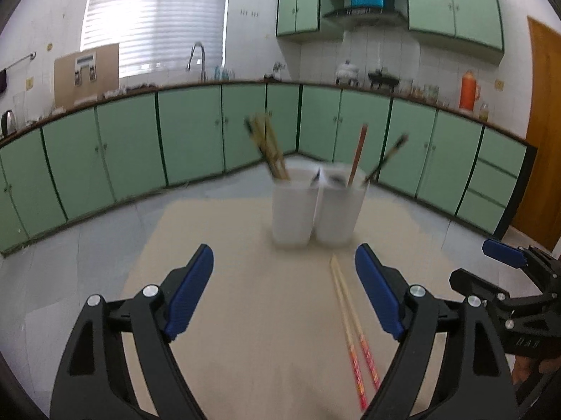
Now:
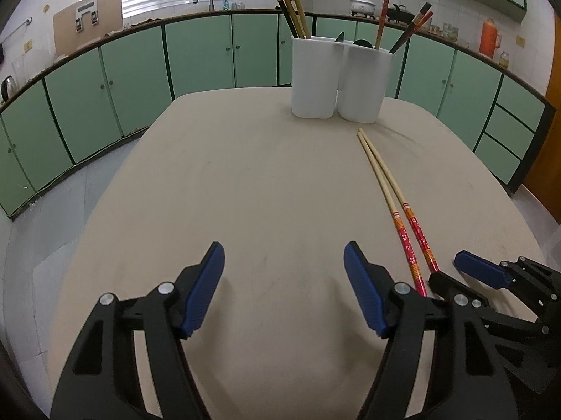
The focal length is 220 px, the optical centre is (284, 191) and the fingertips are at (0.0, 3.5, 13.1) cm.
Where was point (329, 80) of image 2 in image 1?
[305, 216]
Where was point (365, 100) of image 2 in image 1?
[339, 225]
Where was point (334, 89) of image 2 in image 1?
[310, 222]
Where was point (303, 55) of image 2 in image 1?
[282, 196]
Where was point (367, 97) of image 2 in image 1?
[341, 223]
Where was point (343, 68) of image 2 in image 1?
[318, 206]
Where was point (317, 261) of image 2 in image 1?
[287, 385]
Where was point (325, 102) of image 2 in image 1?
[301, 232]
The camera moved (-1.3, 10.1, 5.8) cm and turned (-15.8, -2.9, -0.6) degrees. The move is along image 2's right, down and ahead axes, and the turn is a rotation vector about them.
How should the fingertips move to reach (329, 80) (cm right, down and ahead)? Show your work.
In image 1: (305, 216)
Lens distortion: too large to triangulate
Estimated depth ≈ 27.5 cm
Right of the camera ≈ 6.3 cm
Down from the camera ≈ -15.6 cm
From the fingertips = (right, down, depth) - fingertips = (6.3, -15.6, 27.5) - (0.0, 3.5, 13.1) = (6.3, -19.1, 14.4) cm
Would closing now pinch that exact spot? no
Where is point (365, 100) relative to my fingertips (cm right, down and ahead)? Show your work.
In image 1: (339, 225)
Lens distortion: too large to triangulate
Estimated depth ≈ 29.4 cm
Right of the camera ≈ 12.2 cm
Down from the camera ≈ -13.9 cm
From the fingertips = (right, down, depth) - fingertips = (12.2, -13.9, 29.4) - (0.0, 3.5, 13.1) = (12.2, -17.4, 16.3) cm
Would closing now pinch that exact spot? no
